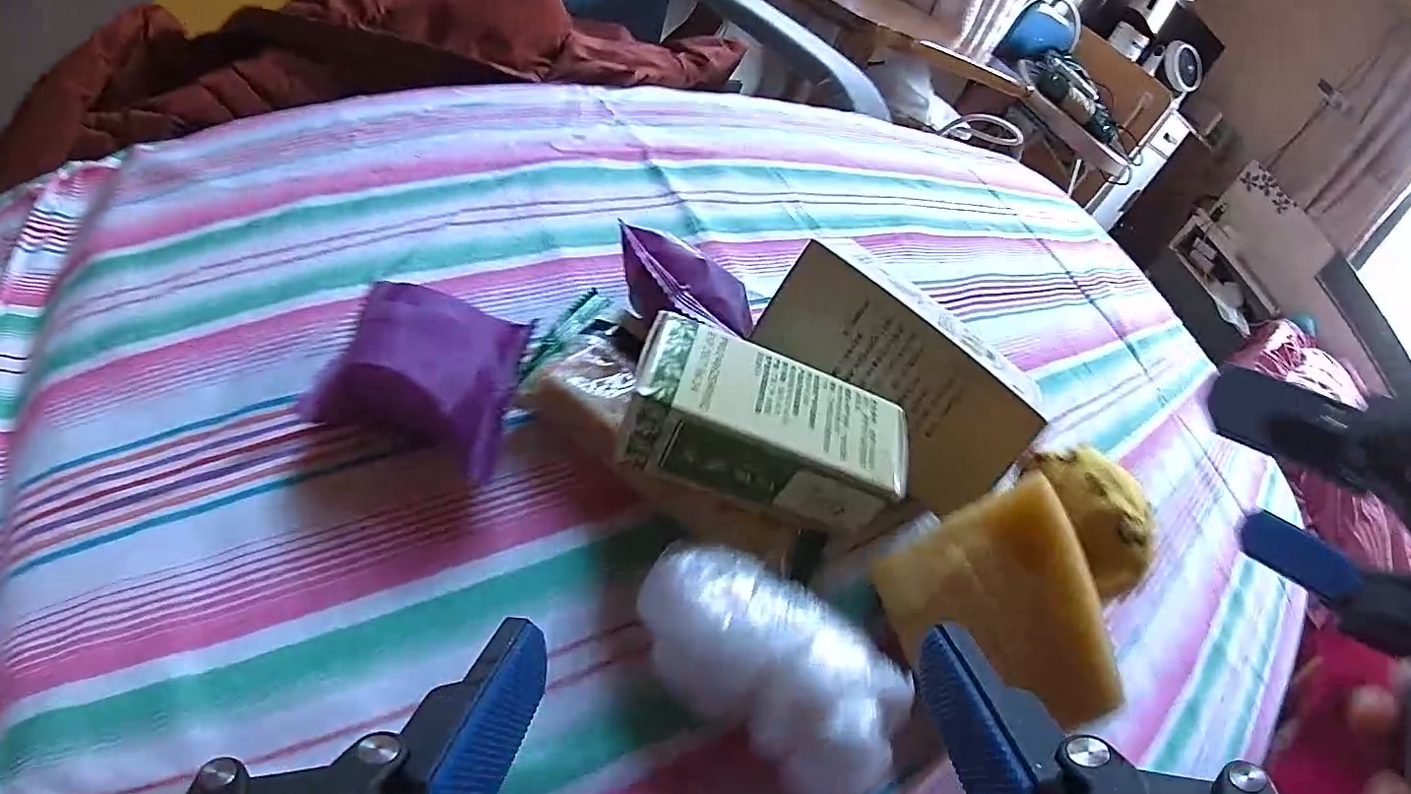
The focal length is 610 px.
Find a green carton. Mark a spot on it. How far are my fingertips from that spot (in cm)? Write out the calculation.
Where the fingertips would meet: at (730, 619), depth ≈ 13.1 cm
Green carton: at (766, 423), depth ≈ 14.8 cm
Forward = object depth − fingertip depth = 14.8 − 13.1 = 1.7 cm
Right of the fingertips ≈ 0.9 cm
Down from the fingertips ≈ -4.4 cm
Total distance = √(forward² + right² + down²) = √(1.7² + 0.9² + (-4.4)²) = 4.8 cm
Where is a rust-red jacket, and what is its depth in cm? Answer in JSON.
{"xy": [343, 40], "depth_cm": 27.0}
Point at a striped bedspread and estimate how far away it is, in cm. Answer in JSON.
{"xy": [243, 522], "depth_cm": 12.7}
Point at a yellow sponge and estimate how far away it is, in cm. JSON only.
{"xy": [1012, 590], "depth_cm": 14.4}
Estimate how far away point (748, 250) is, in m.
0.27
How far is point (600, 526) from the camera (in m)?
0.17
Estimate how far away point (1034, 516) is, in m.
0.15
